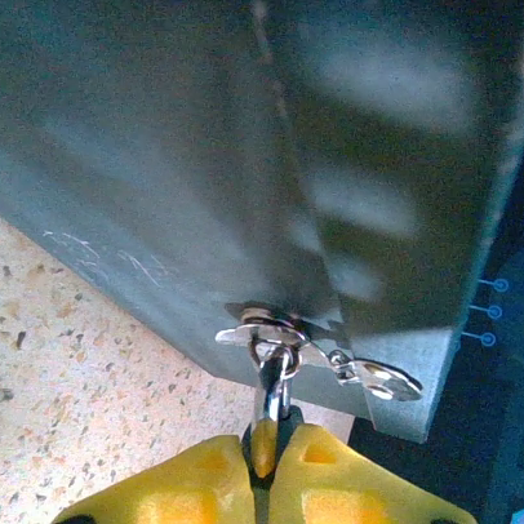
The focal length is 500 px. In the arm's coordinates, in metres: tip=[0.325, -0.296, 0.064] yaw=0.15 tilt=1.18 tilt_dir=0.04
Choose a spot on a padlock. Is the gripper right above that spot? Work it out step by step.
Padlock: pixel (271, 385)
Where the gripper would land: (43, 382)
Offset right in the image ~ 0.007 m
Offset up in the image ~ 0.013 m
Image right, in the arm's axes = (cos(yaw), sin(yaw)) = (cos(0.15), sin(0.15)) = (0.989, 0.149)
Image up, in the arm's axes = (-sin(yaw), cos(yaw)) = (-0.149, 0.989)
Move = offset right * image right + offset up * image up = 0.007 * (0.989, 0.149) + 0.013 * (-0.149, 0.989) = (0.005, 0.014) m
Goal = tip + move = (0.325, -0.296) + (0.005, 0.014) = (0.330, -0.282) m
Distance to move = sqrt(0.005**2 + 0.014**2) = 0.015 m
Lined up (within 0.02 m)? 0.015 < 0.02, so yes
